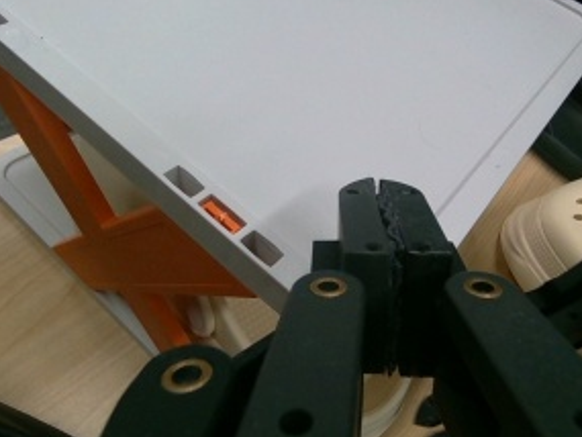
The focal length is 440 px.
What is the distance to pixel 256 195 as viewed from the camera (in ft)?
0.387

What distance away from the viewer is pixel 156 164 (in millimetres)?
114

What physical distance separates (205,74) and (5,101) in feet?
0.240

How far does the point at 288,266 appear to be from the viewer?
0.295 feet

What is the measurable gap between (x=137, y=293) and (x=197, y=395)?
0.151 meters

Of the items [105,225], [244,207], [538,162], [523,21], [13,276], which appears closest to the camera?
[244,207]

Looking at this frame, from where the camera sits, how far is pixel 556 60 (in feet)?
0.602

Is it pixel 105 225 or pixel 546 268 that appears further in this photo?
pixel 546 268

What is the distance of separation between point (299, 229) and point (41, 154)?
4.52 inches

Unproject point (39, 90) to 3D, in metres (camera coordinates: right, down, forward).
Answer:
(-0.071, -0.037, 0.133)

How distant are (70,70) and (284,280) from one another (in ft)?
0.300

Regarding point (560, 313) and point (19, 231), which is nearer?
point (560, 313)

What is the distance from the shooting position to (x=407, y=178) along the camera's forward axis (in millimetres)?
129

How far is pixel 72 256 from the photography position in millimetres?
241

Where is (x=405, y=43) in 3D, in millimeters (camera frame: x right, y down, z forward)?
(46, -69, 172)

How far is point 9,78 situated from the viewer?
0.147 m

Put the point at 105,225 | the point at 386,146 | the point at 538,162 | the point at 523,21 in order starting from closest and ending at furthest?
the point at 386,146
the point at 105,225
the point at 523,21
the point at 538,162

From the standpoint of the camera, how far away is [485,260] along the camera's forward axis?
1.083 ft

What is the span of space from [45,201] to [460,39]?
260 millimetres

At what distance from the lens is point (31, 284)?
0.271 m

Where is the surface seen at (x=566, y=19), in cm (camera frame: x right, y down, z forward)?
(14.0, -10.2, 21.1)

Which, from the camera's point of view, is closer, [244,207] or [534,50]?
[244,207]

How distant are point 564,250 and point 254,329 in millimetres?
205
